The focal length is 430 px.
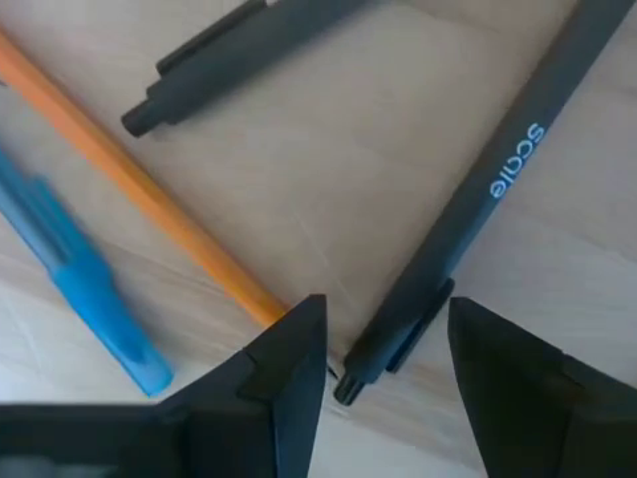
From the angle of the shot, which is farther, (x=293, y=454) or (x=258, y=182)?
(x=258, y=182)

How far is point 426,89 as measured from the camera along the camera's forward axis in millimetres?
100

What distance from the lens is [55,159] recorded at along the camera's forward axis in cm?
11.6

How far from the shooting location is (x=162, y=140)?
11.1 cm

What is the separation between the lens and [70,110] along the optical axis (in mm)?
110

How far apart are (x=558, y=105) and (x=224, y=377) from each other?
9.1 centimetres

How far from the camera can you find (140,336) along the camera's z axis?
12.2 centimetres

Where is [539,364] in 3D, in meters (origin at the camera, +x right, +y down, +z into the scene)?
(0.035, 0.020, 0.065)

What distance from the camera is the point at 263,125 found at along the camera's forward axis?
0.352 feet

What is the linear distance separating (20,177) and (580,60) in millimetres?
140

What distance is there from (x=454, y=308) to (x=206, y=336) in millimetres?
69

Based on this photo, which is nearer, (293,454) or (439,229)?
(293,454)

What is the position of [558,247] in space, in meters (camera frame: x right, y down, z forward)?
(0.061, 0.002, 0.105)

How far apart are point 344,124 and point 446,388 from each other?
7.8cm

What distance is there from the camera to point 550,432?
0.058m

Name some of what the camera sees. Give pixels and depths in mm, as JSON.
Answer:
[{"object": "blue pen", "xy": [47, 252], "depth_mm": 117}, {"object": "black pen", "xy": [485, 206], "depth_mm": 101}, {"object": "orange pencil", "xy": [113, 167], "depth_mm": 111}]

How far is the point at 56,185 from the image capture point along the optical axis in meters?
0.118

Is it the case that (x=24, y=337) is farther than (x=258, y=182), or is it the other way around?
(x=24, y=337)
